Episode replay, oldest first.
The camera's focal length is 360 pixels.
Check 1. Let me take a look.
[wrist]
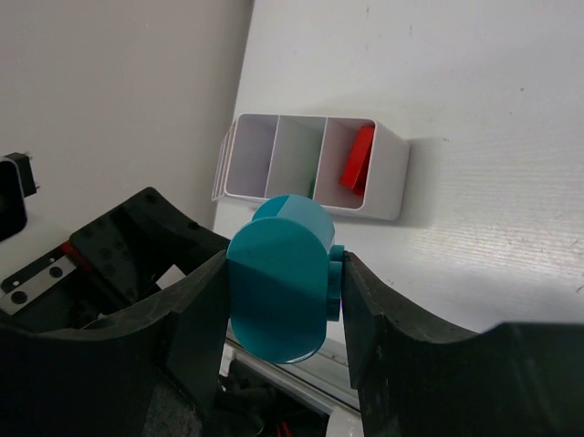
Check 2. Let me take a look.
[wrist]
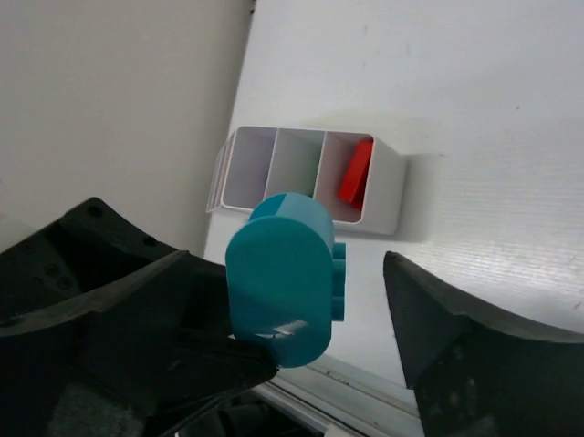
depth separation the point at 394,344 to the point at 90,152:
8.4 in
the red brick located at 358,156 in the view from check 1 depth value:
14.2 in
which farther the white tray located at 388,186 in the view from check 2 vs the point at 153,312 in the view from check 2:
The white tray located at 388,186 in the view from check 2
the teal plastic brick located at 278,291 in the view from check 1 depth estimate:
5.1 in
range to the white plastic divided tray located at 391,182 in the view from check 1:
14.6 in
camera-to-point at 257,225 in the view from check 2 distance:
4.7 in
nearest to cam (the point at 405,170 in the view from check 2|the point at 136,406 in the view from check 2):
The point at 136,406 in the view from check 2
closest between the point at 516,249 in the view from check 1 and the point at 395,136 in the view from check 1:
The point at 516,249 in the view from check 1
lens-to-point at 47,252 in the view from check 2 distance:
6.4 in
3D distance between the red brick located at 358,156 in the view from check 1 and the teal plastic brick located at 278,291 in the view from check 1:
10.1 in
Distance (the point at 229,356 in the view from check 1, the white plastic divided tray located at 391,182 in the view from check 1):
15.0 in
